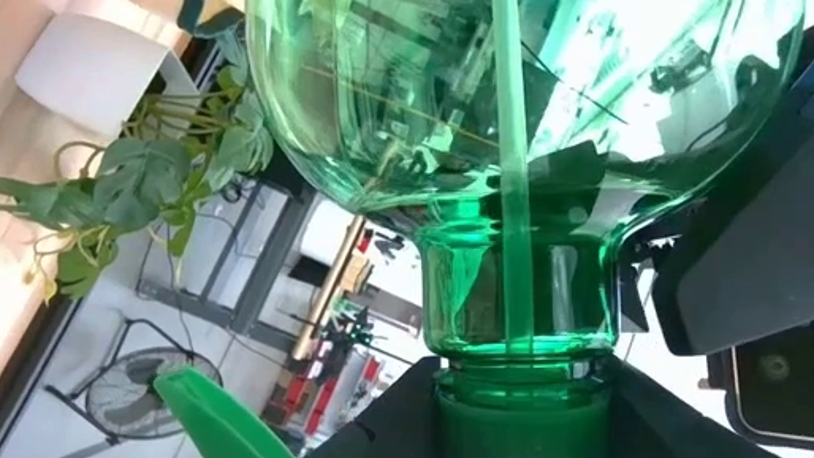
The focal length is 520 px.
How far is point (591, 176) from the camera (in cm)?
7.1
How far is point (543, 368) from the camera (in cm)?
7.7
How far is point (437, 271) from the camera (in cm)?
8.0
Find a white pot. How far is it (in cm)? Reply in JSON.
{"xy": [91, 64], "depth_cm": 28.7}
